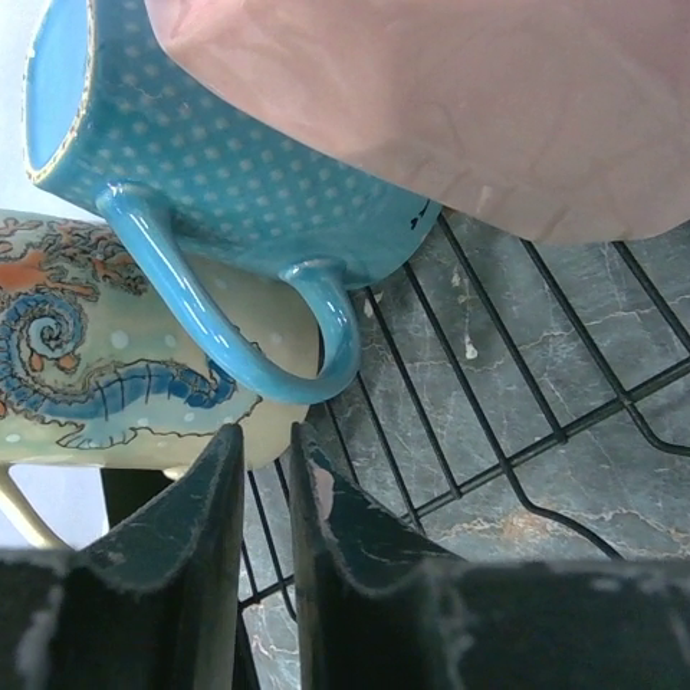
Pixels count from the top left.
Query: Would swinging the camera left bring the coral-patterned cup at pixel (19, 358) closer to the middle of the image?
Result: Yes.
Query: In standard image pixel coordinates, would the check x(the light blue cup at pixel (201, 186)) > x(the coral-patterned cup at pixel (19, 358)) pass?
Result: Yes.
